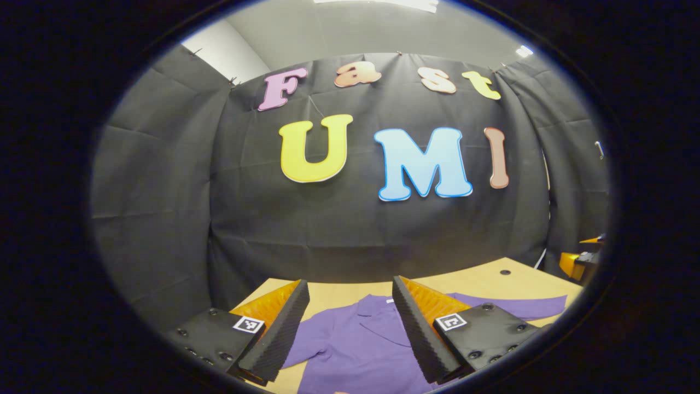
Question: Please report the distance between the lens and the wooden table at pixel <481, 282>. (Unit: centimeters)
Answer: 48 cm

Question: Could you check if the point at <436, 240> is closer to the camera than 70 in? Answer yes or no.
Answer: Yes

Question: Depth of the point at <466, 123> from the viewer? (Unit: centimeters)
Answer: 66 cm

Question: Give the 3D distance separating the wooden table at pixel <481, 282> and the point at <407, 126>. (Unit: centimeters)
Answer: 84 cm

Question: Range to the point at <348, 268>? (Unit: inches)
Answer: 28 in

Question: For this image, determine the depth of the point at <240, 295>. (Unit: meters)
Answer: 0.80 m

